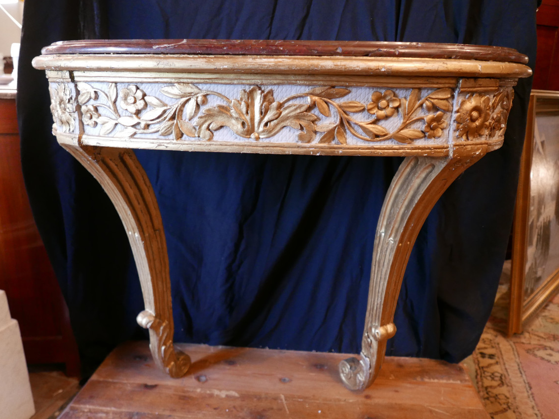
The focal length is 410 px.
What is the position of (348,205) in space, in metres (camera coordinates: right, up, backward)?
(0.18, 0.01, -1.06)

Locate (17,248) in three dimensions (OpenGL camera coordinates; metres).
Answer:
(-0.65, -0.10, -1.01)

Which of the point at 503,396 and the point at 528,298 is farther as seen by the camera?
the point at 528,298

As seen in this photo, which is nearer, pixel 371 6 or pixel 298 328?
pixel 371 6

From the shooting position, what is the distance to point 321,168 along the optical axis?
3.37 ft

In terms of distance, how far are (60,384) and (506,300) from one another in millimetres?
1514

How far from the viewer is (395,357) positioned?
1136mm

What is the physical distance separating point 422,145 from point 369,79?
12 cm

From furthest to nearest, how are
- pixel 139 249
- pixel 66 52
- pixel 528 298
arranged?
pixel 528 298
pixel 139 249
pixel 66 52

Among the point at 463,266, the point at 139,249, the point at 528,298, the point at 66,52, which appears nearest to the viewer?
the point at 66,52

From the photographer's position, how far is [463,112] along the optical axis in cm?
59

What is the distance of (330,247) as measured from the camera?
1083 mm

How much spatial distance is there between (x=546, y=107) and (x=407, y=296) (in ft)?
2.44

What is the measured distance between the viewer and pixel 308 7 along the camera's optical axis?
3.04 feet

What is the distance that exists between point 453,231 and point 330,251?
1.02 feet

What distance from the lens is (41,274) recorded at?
1.04m

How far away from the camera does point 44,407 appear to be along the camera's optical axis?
3.38 feet

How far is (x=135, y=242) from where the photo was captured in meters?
0.89

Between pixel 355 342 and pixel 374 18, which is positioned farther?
pixel 355 342

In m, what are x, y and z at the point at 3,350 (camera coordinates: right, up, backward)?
(-0.63, -0.32, -0.91)

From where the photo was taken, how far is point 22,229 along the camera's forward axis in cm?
101

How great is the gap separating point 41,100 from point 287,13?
1.95ft

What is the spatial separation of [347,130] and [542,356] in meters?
1.11
